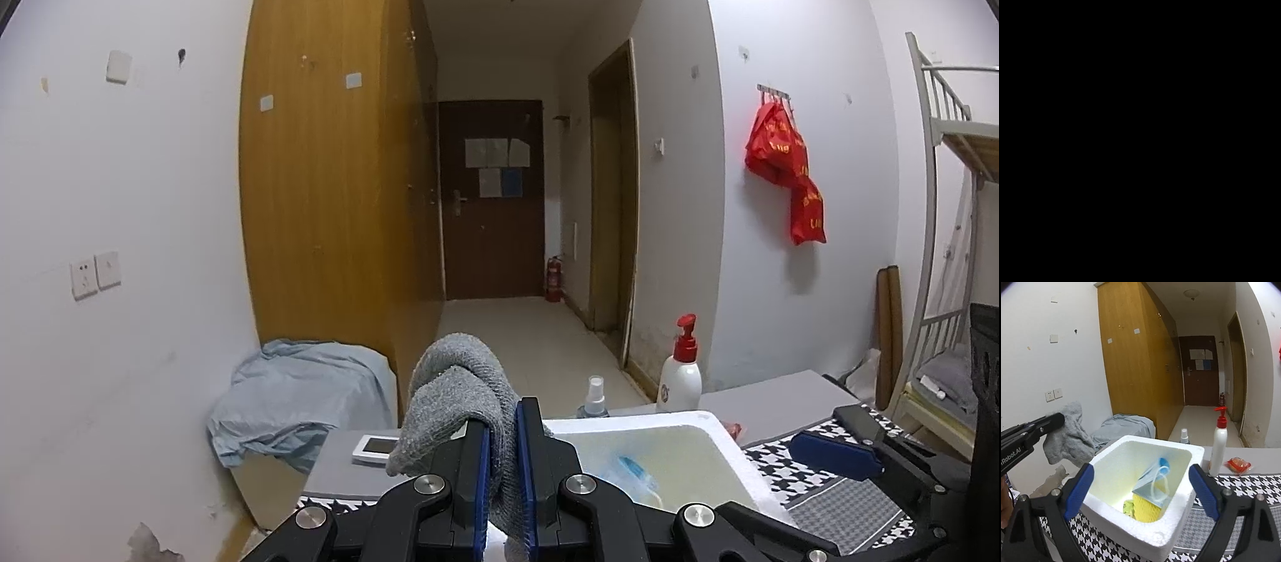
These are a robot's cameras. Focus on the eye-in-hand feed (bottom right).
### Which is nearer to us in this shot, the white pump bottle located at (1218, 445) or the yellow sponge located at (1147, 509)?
The closer one is the yellow sponge.

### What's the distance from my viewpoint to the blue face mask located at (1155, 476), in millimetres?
About 222 mm from the camera.

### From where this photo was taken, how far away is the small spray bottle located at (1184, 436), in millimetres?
362 mm.

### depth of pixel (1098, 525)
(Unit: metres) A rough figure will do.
Its depth is about 0.16 m.

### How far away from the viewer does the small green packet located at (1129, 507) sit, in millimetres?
Roughly 227 mm from the viewpoint.

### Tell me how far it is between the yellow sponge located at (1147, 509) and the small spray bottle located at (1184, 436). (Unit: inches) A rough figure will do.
~9 in

